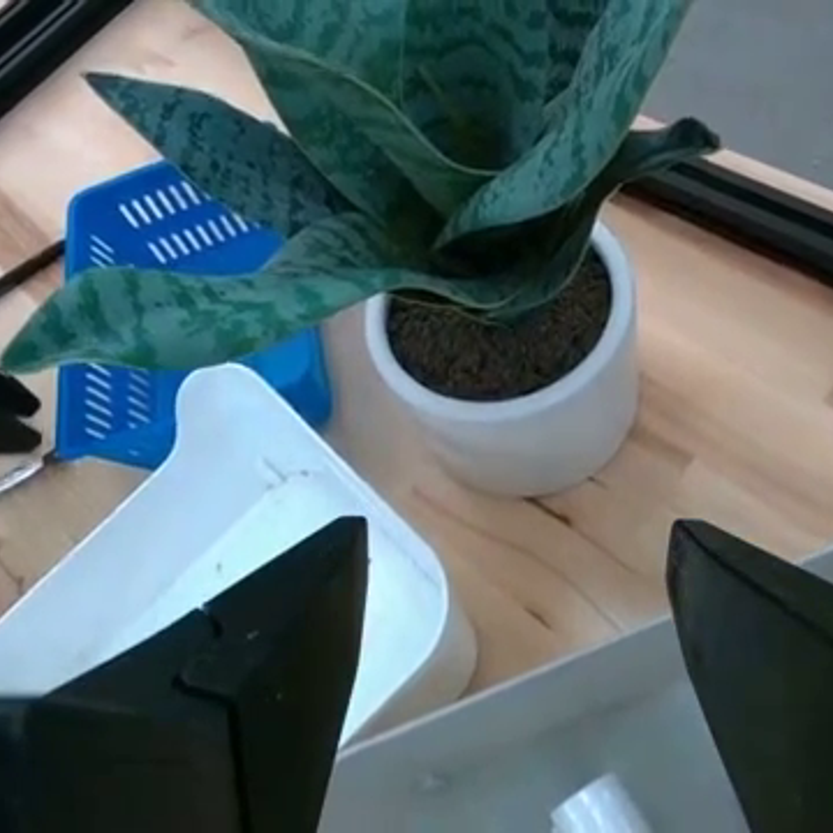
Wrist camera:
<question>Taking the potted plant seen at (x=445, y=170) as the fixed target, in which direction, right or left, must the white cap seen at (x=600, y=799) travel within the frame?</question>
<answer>Left.</answer>
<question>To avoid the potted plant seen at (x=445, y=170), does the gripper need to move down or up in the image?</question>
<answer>Down.</answer>
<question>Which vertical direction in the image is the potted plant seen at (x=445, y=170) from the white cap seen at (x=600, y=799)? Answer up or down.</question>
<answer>Up.</answer>
